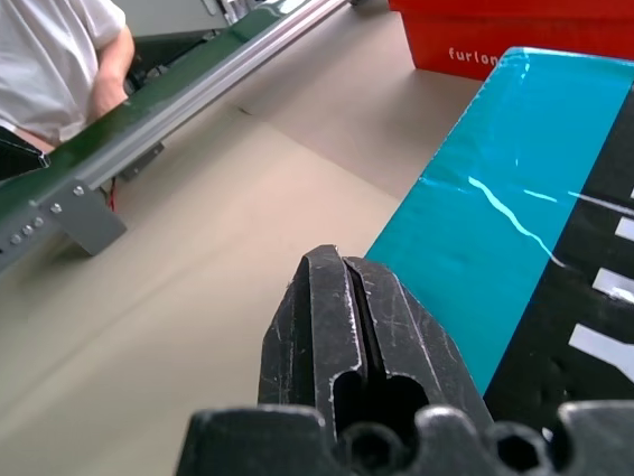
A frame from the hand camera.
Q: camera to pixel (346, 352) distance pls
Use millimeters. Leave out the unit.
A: 63
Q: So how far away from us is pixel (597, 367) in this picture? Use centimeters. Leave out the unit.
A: 10.0
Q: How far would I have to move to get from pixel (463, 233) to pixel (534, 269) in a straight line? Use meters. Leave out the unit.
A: 0.020
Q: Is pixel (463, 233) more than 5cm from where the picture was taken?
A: Yes
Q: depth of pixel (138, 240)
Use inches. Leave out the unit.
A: 14.3
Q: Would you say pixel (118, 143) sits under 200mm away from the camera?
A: No
